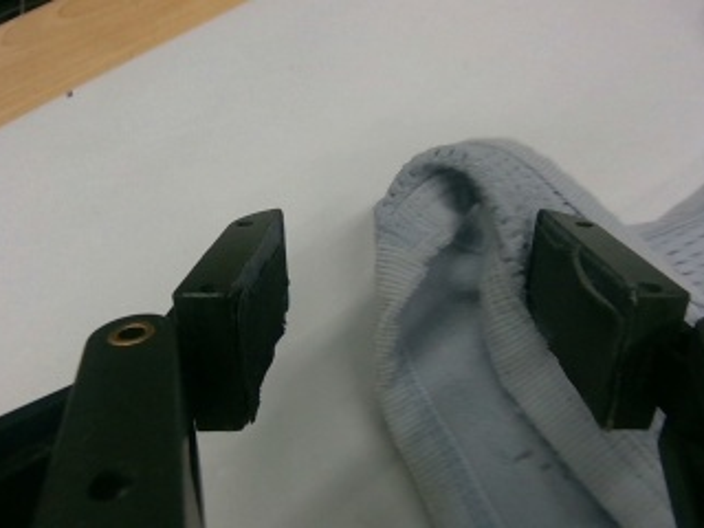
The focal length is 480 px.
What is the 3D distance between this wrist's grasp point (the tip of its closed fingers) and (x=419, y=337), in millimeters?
13

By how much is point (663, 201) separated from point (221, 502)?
134 millimetres

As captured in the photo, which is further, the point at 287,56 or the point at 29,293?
the point at 287,56

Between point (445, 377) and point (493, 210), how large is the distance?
37mm

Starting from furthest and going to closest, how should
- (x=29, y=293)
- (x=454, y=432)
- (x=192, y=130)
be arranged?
(x=192, y=130)
(x=29, y=293)
(x=454, y=432)

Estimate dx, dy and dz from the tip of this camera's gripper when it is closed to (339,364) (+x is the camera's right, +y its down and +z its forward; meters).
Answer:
(-0.019, 0.018, 0.004)

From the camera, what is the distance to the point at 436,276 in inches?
4.18

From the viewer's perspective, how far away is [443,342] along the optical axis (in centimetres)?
10.3

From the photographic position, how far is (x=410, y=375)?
99mm

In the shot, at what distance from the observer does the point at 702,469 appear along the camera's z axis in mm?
62

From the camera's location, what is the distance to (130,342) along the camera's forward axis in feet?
0.226

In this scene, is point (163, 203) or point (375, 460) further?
point (163, 203)

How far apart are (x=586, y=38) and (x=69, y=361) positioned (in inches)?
7.31

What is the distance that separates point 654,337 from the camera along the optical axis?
69 mm

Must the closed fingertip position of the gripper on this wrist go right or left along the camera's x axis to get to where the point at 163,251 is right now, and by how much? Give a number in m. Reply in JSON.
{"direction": "left", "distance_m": 0.069}

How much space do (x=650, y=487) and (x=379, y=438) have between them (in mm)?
53

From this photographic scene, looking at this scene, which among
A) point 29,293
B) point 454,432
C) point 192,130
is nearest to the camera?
point 454,432

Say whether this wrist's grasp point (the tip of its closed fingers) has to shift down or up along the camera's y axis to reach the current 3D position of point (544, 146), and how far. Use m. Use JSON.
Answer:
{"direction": "up", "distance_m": 0.041}

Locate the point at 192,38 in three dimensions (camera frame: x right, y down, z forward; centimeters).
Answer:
(-5.9, -8.4, 17.9)

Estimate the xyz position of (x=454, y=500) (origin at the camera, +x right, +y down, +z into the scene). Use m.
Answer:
(0.019, 0.044, 0.088)

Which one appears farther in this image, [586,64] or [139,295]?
[586,64]

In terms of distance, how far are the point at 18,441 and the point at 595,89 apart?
16.6 cm

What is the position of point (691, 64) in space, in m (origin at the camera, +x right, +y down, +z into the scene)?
(0.109, -0.064, 0.146)

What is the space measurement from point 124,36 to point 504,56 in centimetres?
16.8

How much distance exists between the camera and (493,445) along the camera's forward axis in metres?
0.092

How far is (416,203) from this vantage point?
0.352 feet

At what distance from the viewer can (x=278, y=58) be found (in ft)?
0.555
